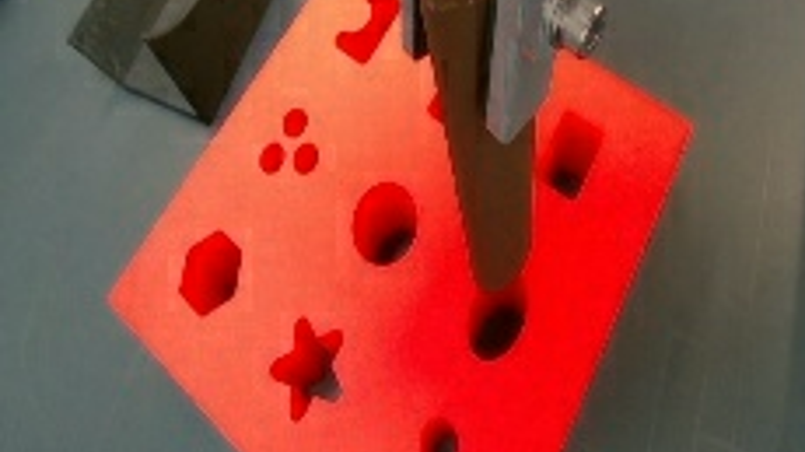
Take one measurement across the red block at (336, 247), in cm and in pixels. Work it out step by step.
True size ~ 22.7 cm
Edges: (198, 166), (581, 392)
Apparent size = sqrt((581 - 198)**2 + (392 - 166)**2) = 445 px
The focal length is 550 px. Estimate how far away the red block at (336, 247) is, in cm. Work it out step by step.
Depth = focal length * true size / apparent size = 550 * 22.7 / 445 = 28.1 cm
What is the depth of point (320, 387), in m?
0.30
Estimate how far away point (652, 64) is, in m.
0.36
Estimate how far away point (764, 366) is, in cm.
29.0
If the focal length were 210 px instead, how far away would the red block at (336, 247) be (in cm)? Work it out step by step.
Depth = focal length * true size / apparent size = 210 * 22.7 / 445 = 10.7 cm
